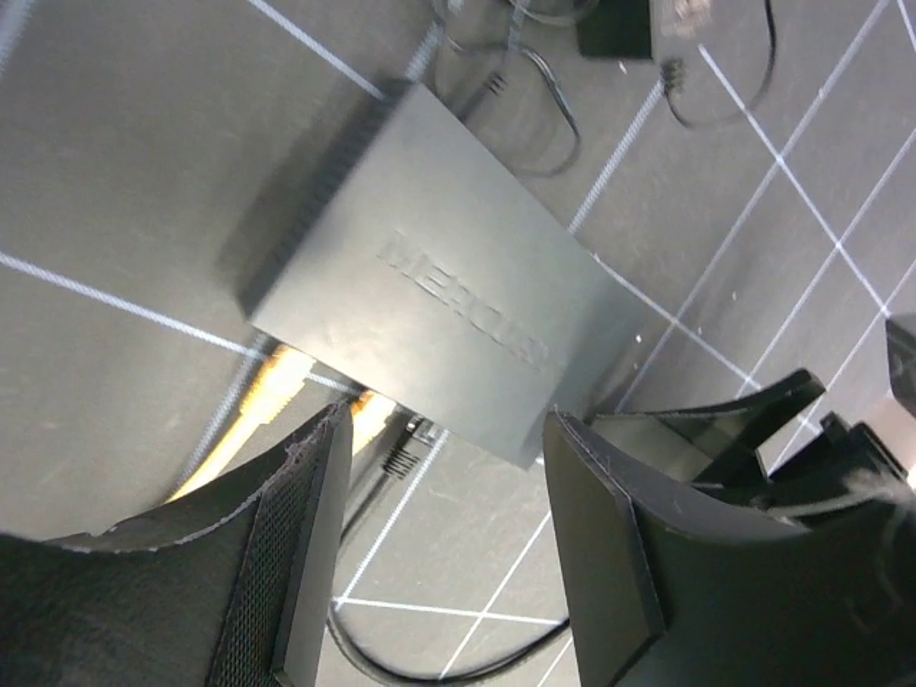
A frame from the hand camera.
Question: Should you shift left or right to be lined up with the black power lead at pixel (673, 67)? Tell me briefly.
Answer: Right, no doubt.

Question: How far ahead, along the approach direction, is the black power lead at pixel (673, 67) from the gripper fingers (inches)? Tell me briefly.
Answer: Approximately 5.2 inches.

